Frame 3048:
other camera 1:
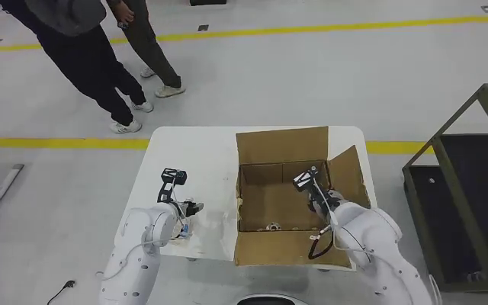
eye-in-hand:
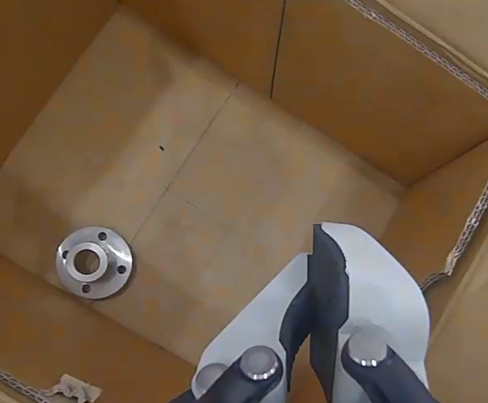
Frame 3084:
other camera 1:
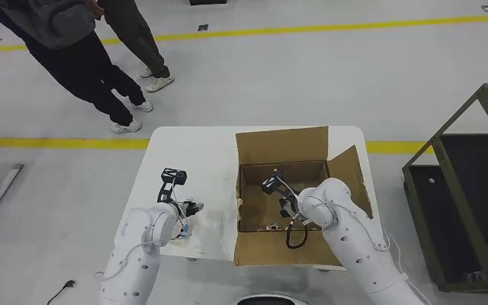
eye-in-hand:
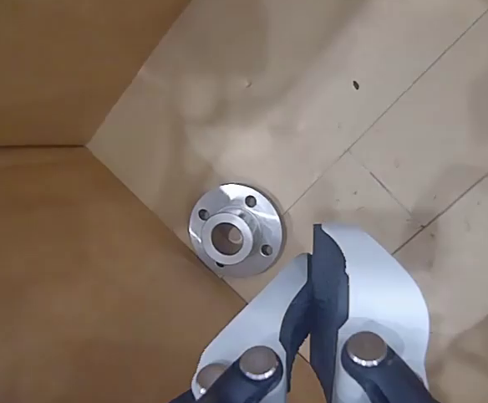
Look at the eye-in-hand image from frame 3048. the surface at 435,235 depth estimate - 0.220 metres
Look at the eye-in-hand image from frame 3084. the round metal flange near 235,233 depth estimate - 0.247 metres
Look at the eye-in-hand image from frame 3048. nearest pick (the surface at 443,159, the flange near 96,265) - The surface at 443,159
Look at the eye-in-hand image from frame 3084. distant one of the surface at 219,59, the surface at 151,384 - The surface at 219,59
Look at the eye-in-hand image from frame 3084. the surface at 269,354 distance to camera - 0.085 metres
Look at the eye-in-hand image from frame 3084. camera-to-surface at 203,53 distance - 0.236 metres
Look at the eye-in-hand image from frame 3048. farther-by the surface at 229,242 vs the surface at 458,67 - 0.148 metres
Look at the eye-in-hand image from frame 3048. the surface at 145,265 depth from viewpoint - 0.336 metres
